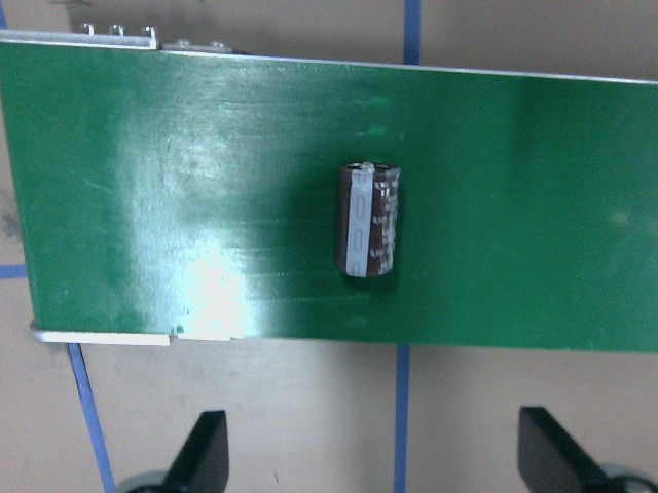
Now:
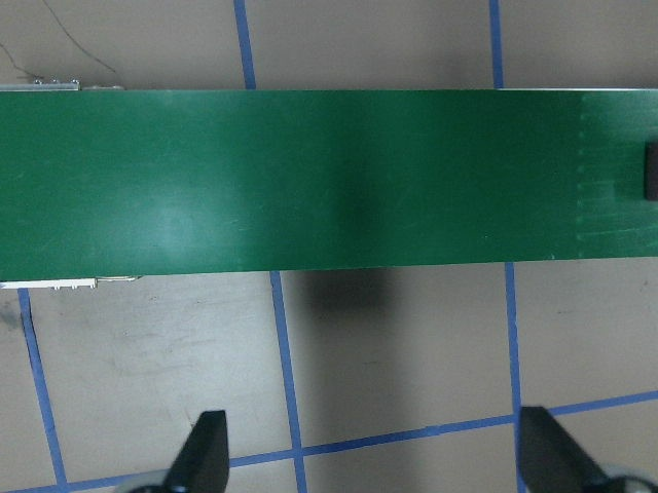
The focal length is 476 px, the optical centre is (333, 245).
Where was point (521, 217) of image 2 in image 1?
out of view
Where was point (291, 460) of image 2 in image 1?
out of view
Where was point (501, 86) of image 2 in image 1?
out of view
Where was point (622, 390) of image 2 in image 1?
out of view
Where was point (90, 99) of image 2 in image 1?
[174, 65]
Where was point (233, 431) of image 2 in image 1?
[324, 485]
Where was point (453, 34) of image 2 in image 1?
out of view
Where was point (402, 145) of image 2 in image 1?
out of view
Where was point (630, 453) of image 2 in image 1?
out of view
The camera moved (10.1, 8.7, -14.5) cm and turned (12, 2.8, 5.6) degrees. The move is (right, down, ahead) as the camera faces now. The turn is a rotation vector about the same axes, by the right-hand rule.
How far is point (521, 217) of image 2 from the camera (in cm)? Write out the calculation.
Match in image 1: out of view, so can't triangulate
Depth by eye ≈ 42.2 cm
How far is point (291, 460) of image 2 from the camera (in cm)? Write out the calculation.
Match in image 1: out of view, so can't triangulate
Depth by eye ≈ 50.2 cm
